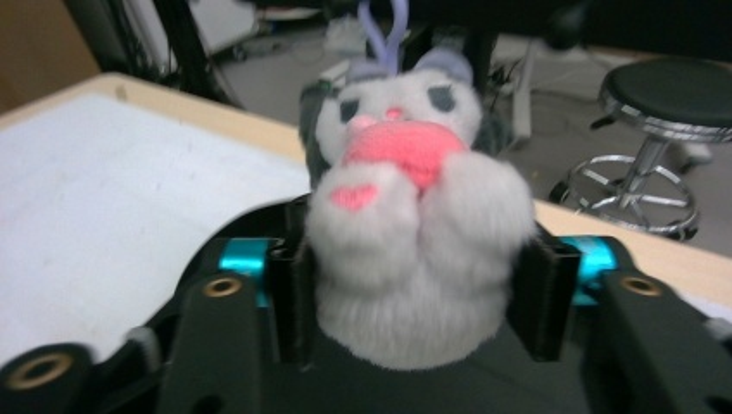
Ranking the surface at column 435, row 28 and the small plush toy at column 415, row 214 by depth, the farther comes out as the surface at column 435, row 28.
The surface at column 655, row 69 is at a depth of 88.3 cm.
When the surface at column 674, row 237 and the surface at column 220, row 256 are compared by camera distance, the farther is the surface at column 674, row 237.
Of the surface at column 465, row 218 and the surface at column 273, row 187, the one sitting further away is the surface at column 273, row 187.
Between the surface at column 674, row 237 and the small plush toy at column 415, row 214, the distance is 131.5 cm.
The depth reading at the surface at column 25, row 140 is 43.3 cm.
